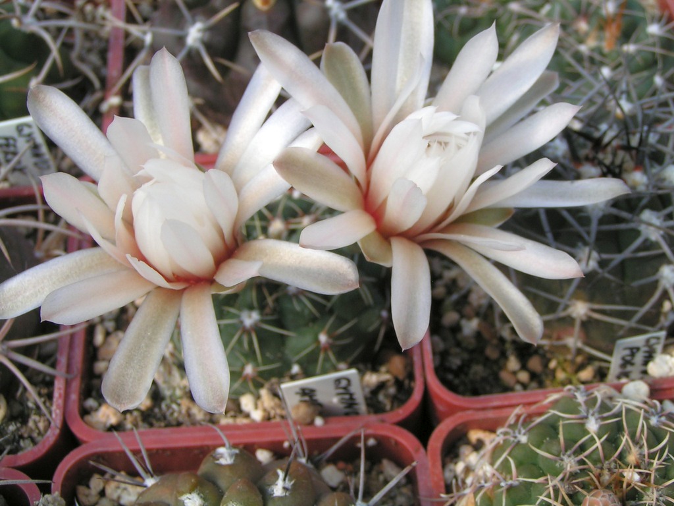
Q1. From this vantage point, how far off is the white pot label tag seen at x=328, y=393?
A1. 7.7 in

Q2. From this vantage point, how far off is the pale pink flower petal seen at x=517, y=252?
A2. 6.2 in

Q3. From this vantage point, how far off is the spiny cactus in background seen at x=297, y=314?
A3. 7.6 in

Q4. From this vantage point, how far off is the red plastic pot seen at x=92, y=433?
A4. 7.7 in

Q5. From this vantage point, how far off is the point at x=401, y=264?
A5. 6.1 in

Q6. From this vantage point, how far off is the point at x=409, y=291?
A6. 6.0 in

